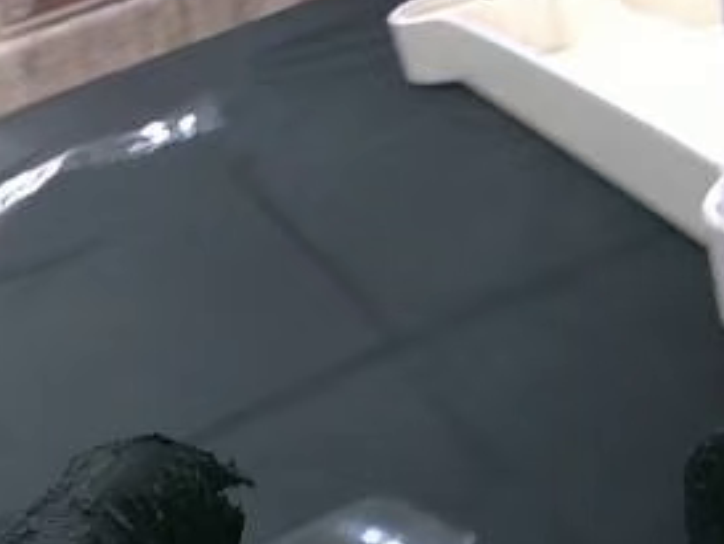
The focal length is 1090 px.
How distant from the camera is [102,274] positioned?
48.2cm

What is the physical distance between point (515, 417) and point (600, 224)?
0.11 meters

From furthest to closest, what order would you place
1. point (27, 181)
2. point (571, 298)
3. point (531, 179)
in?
1. point (27, 181)
2. point (531, 179)
3. point (571, 298)

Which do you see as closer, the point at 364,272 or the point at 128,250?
the point at 364,272

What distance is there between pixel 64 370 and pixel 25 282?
0.10 meters

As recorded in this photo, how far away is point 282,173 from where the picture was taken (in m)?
0.52

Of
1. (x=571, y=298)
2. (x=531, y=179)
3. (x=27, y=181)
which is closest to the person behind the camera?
(x=571, y=298)

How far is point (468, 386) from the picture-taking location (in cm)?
31.8

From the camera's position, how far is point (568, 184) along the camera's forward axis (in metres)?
0.42

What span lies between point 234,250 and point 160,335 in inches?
2.48

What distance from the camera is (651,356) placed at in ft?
0.99

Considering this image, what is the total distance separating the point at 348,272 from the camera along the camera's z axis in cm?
41.0

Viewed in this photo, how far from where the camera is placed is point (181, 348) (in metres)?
0.40

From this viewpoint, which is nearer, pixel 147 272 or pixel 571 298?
pixel 571 298

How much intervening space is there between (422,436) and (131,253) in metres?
0.23

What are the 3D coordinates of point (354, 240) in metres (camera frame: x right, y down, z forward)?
(-0.004, -0.012, 0.431)

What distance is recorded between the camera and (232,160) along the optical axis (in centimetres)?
55.8

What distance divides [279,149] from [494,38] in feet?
0.42

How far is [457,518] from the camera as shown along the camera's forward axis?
10.48 inches

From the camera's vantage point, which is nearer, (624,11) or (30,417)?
(30,417)

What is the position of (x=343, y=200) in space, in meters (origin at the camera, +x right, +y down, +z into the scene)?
(-0.008, -0.030, 0.469)

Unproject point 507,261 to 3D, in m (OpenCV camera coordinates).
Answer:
(0.051, -0.003, 0.379)

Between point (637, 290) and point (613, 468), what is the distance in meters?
0.09
